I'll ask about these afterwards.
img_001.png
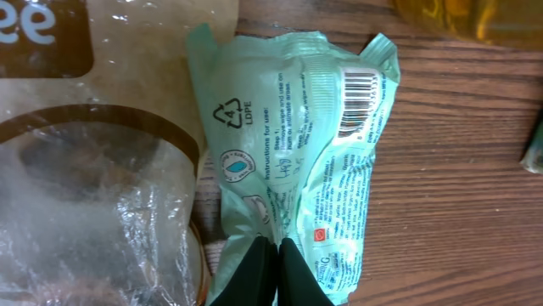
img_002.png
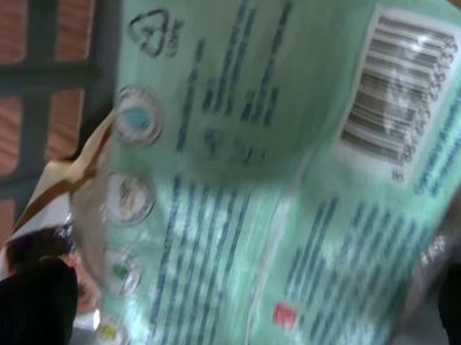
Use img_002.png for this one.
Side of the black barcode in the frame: right.
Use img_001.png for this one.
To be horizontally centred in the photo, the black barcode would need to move left.
